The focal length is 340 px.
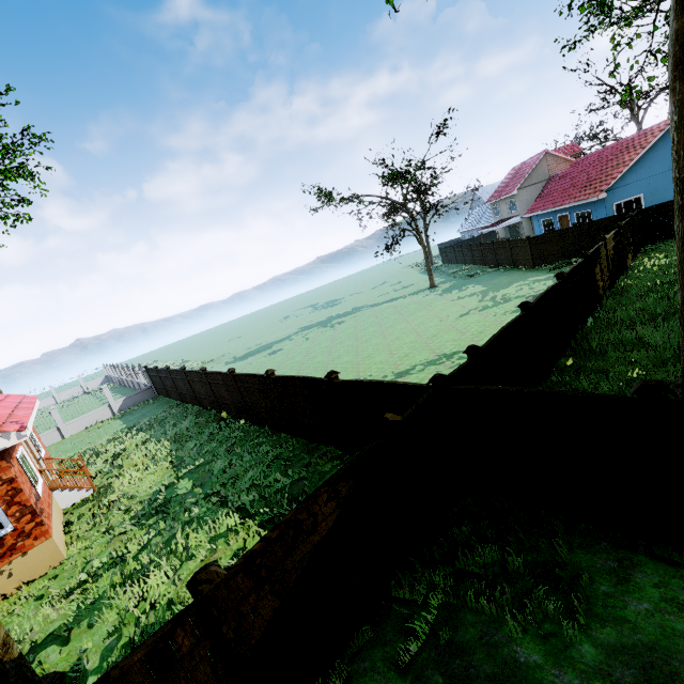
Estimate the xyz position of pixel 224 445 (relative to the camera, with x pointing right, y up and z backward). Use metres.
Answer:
(-4.43, -3.91, -12.95)

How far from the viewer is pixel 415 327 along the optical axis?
20.9m

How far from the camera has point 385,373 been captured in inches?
591

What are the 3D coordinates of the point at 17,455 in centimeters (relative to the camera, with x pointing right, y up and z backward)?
(-955, -335, -1007)

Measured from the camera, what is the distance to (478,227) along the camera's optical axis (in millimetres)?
58062

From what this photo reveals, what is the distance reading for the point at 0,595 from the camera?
27.9 feet

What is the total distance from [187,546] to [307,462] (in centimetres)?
353

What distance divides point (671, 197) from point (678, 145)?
26.9 metres

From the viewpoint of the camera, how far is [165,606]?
6699 mm

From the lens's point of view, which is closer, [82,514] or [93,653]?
[93,653]

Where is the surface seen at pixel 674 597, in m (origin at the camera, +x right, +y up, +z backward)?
(4.08, -3.14, -4.19)

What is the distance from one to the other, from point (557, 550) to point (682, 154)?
6.10 metres

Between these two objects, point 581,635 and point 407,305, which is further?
point 407,305

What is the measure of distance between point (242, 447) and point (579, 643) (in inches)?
421

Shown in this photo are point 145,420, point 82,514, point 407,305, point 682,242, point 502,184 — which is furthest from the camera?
point 502,184

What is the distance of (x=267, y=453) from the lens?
11.2 meters

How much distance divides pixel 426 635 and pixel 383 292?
137ft

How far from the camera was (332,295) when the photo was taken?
216 feet

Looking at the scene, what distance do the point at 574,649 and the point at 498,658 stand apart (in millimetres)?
879

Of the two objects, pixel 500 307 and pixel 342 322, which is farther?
pixel 342 322

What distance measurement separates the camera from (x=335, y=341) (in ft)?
80.8

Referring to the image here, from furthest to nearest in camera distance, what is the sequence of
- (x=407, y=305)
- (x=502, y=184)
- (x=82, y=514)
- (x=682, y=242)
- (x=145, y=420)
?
(x=502, y=184)
(x=407, y=305)
(x=145, y=420)
(x=82, y=514)
(x=682, y=242)

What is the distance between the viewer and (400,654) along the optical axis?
15.0 feet
